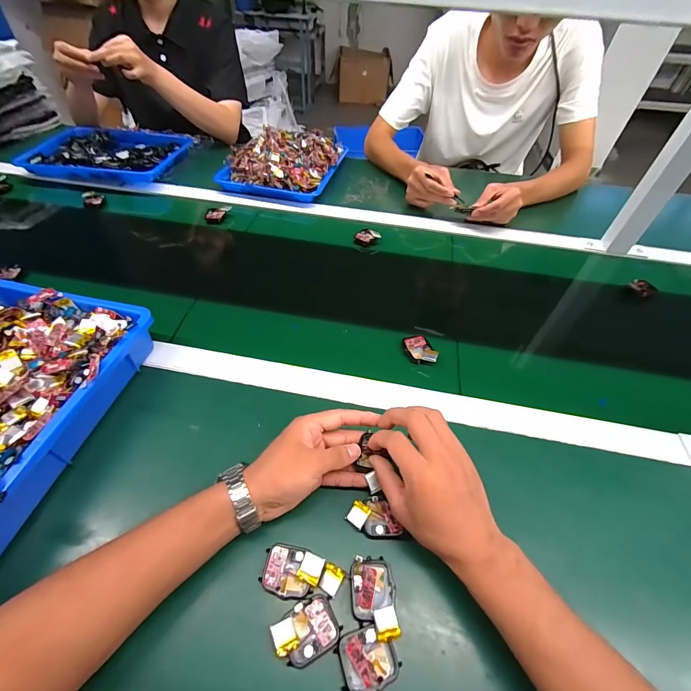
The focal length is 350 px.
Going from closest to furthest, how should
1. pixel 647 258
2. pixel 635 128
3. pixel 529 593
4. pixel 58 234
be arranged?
1. pixel 529 593
2. pixel 647 258
3. pixel 58 234
4. pixel 635 128

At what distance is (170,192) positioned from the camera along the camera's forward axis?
2.519ft

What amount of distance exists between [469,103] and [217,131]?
629 mm

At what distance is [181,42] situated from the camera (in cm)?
85.4

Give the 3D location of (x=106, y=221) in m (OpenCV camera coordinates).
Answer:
(-1.055, -0.549, 1.500)

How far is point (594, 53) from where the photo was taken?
72.4 cm

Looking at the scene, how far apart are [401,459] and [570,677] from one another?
17.5 cm

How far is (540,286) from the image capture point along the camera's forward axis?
1110 millimetres

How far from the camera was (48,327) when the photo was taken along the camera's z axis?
0.407 meters

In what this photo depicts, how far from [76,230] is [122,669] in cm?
166.8

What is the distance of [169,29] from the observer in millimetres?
838

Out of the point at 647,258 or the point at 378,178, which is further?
the point at 378,178

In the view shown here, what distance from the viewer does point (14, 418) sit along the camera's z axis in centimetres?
34.2

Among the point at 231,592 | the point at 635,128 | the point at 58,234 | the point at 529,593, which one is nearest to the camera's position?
the point at 529,593

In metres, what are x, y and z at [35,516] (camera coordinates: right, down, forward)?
(-0.305, 0.168, 0.340)

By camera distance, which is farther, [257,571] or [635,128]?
[635,128]

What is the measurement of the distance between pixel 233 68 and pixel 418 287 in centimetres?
80.0

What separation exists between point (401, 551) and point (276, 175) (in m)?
0.717

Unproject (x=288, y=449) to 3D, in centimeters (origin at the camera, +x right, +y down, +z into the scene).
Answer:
(-5.3, 9.6, 32.3)

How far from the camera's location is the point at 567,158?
2.644 feet

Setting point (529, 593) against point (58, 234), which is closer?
point (529, 593)

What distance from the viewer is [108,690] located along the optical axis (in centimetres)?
26.2

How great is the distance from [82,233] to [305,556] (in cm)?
170.8
